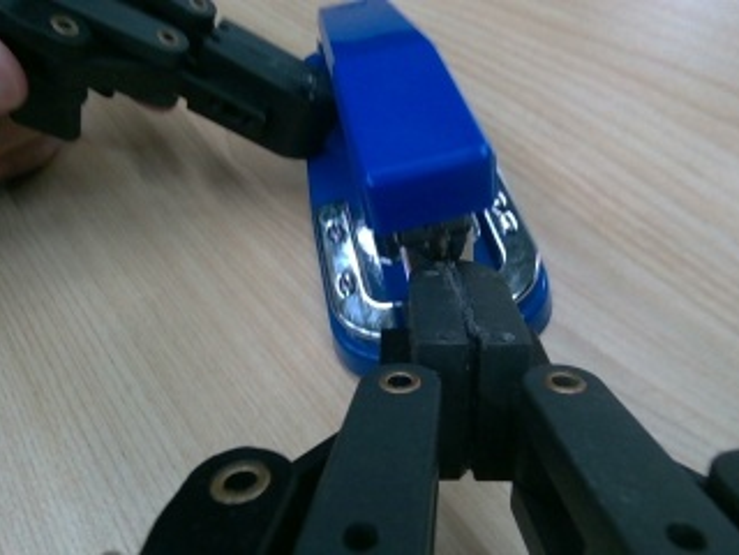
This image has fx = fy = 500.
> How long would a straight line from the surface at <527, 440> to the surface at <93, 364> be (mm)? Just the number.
125
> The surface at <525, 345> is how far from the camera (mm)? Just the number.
73
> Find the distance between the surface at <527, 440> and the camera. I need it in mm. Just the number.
70
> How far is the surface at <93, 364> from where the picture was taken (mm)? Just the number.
147
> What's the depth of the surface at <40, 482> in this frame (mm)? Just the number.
130
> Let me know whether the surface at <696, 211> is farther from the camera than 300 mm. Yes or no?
No.
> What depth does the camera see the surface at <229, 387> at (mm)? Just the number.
135
